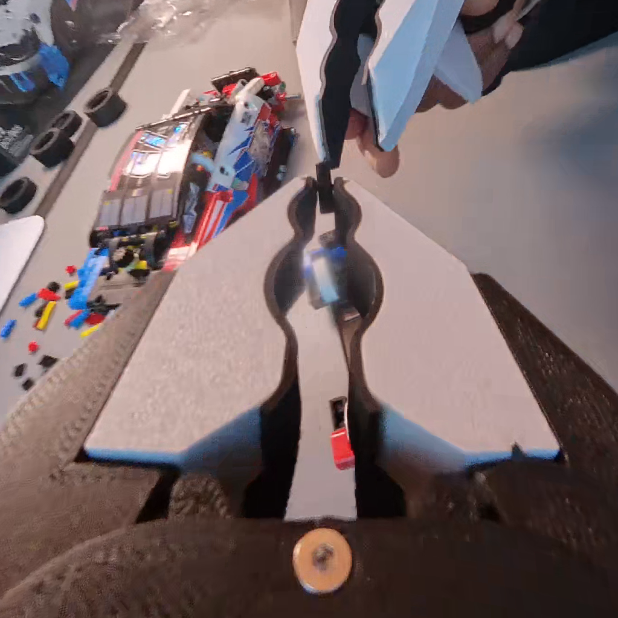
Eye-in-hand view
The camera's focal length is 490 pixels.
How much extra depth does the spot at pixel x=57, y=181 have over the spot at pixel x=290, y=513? The spot at pixel x=57, y=181 is 0.276 meters farther back.
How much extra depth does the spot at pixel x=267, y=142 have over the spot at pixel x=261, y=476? The spot at pixel x=267, y=142 is 0.098 meters farther back.
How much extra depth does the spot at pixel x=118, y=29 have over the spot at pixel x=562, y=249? The spot at pixel x=118, y=29 is 0.393 meters farther back.
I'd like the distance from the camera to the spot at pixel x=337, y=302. About 0.285 meters.
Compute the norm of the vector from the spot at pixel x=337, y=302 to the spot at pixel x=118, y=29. They're about 0.593 meters apart.
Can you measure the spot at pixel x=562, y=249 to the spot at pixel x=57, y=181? Straight line: 0.504 meters.
